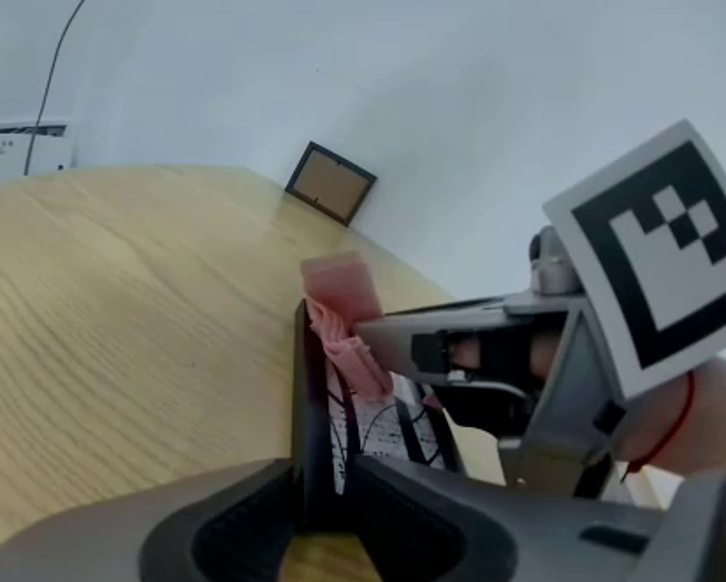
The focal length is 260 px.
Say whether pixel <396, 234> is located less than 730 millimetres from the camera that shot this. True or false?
true
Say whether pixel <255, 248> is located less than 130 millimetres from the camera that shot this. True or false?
false
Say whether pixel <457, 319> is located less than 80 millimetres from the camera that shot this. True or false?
false
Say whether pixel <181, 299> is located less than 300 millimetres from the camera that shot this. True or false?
true
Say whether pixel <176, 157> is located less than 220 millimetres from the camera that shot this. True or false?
false
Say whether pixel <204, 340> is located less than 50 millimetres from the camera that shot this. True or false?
false
